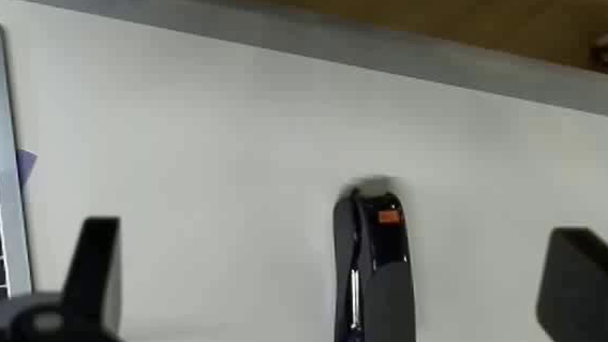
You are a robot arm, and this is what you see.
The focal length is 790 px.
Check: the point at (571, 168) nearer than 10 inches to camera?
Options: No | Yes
No
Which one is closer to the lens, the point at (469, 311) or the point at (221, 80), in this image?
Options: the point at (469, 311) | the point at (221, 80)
the point at (221, 80)
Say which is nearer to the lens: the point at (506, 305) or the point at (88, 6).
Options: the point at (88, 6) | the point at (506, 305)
the point at (88, 6)
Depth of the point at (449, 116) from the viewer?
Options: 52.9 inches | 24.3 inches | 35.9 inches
24.3 inches
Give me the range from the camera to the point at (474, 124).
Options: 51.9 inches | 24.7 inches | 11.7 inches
24.7 inches
